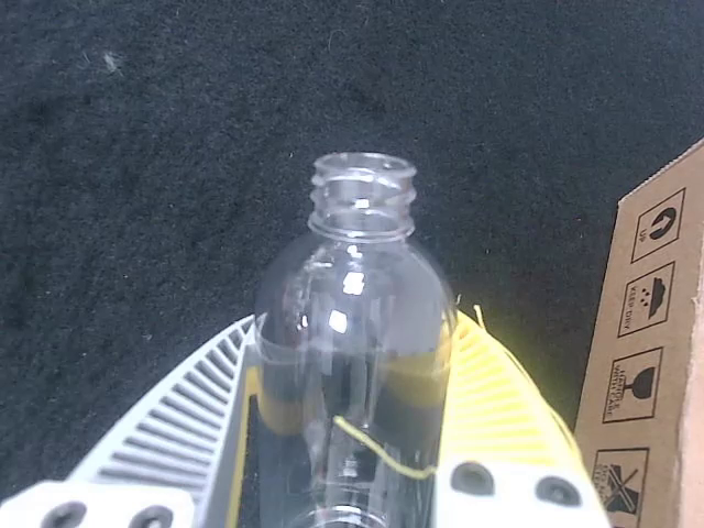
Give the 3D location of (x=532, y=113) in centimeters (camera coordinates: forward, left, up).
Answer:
(23.0, -8.8, 6.6)

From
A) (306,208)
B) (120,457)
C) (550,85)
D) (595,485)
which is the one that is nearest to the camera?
(120,457)

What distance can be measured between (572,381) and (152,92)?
19.3 cm

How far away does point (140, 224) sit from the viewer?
17.7cm

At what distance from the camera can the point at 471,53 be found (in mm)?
237

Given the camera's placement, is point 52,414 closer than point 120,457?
No

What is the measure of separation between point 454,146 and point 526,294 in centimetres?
6.9

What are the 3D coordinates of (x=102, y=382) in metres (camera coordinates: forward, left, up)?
(0.156, 0.073, -0.039)

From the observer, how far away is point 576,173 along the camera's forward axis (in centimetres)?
22.1

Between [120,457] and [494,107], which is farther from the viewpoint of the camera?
[494,107]

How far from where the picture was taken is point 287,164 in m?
0.196

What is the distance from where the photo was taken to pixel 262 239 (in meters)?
0.183

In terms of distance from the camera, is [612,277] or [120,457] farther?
[612,277]

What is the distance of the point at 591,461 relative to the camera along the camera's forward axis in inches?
6.21

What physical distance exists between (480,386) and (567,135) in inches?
6.49

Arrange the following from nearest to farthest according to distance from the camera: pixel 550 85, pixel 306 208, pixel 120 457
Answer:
pixel 120 457
pixel 306 208
pixel 550 85

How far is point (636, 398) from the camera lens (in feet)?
0.497

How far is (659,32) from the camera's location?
0.269m

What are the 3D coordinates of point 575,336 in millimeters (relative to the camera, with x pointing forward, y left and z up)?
(190, -89, -30)

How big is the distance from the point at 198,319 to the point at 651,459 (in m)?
0.139

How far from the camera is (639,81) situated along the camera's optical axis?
25.1 cm

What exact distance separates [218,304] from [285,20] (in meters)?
0.134

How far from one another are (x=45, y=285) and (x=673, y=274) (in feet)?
0.665
